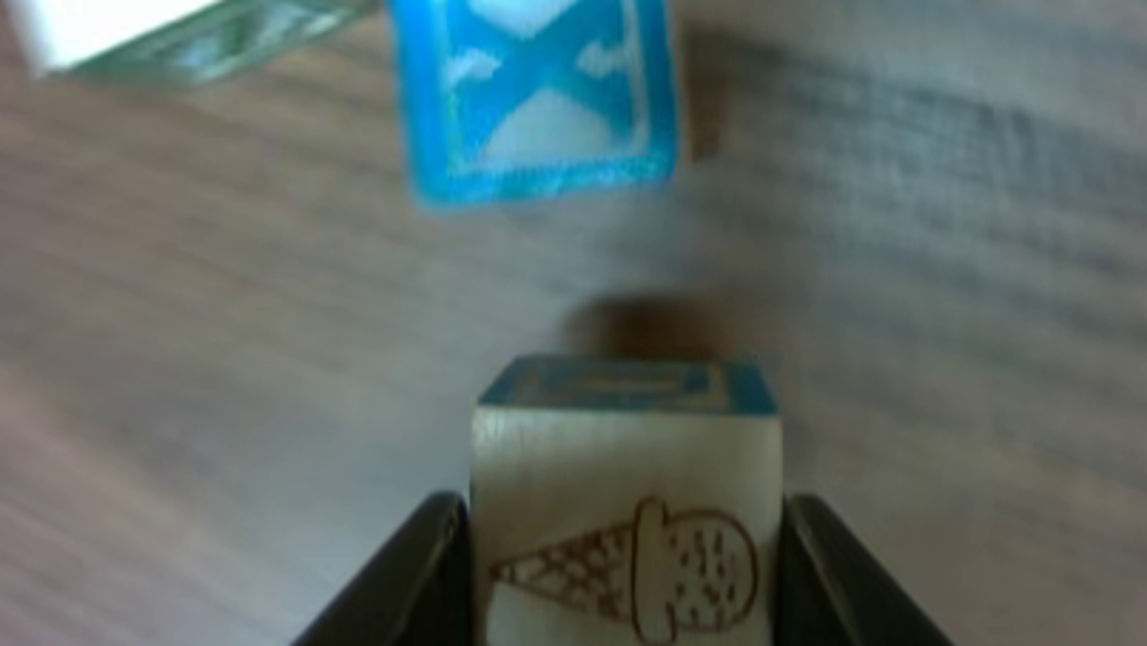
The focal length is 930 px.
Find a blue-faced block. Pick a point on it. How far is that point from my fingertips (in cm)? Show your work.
Where the fingertips would meet: at (618, 549), depth ≈ 9.5 cm
Blue-faced block: at (536, 58), depth ≈ 9.9 cm
Forward = object depth − fingertip depth = 9.9 − 9.5 = 0.4 cm
Right of the fingertips ≈ -0.9 cm
Down from the fingertips ≈ -5.1 cm
Total distance = √(forward² + right² + down²) = √(0.4² + (-0.9)² + (-5.1)²) = 5.2 cm
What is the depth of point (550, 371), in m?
0.101
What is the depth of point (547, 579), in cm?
8.2
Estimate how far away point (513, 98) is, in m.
0.100
